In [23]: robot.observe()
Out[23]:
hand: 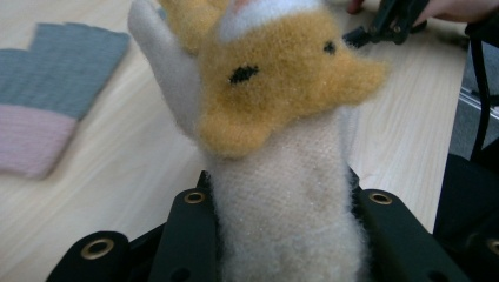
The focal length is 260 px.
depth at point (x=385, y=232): 2.4 in
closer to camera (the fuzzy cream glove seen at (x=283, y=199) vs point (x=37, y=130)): the fuzzy cream glove seen at (x=283, y=199)
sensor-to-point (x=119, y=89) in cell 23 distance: 9.3 in
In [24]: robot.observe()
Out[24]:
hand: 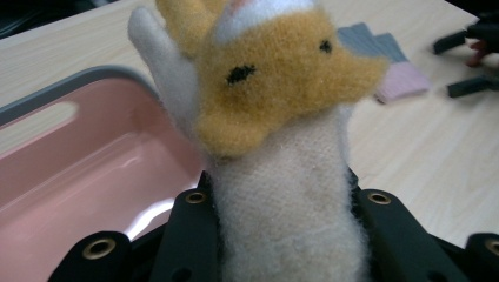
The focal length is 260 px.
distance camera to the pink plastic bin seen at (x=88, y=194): 9.7 in
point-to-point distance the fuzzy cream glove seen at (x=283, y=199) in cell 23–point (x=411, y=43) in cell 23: 14.0 in
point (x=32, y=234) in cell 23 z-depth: 7.0 in
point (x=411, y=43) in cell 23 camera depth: 12.8 in
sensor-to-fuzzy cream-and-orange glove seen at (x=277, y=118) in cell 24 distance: 2.6 in
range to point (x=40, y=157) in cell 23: 7.4 in
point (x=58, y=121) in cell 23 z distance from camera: 7.9 in
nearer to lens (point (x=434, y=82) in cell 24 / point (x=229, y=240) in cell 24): point (x=229, y=240) in cell 24
